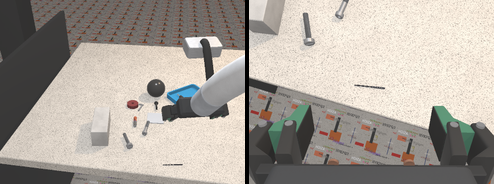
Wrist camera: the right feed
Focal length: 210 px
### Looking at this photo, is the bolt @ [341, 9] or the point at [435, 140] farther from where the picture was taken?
the bolt @ [341, 9]

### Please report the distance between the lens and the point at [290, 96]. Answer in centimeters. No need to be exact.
~118 cm

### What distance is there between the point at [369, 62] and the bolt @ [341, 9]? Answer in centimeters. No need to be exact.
~11 cm

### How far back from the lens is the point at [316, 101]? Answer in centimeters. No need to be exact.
~118 cm

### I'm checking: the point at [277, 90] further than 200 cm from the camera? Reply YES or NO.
NO

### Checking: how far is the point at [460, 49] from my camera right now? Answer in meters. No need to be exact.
~0.37 m

